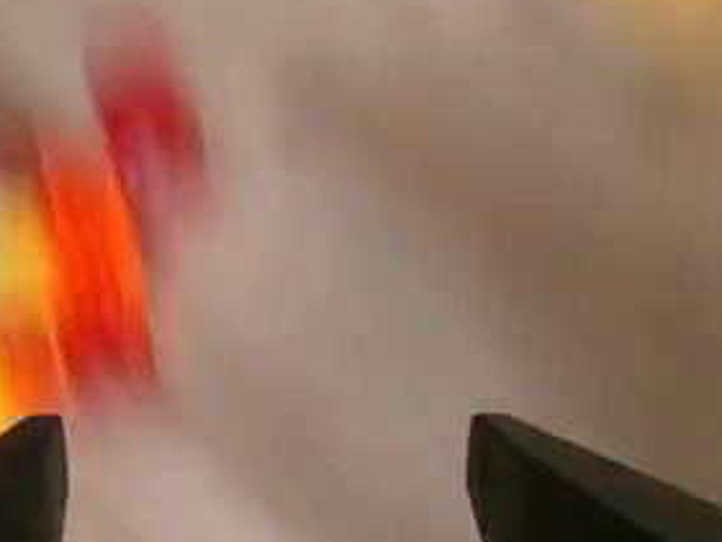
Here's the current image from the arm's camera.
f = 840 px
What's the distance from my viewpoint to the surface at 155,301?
It's about 34.0 centimetres away.

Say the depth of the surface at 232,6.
Approximately 34.5 centimetres.

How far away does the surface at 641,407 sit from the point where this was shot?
28.5 centimetres.

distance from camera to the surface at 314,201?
Around 32.4 centimetres.

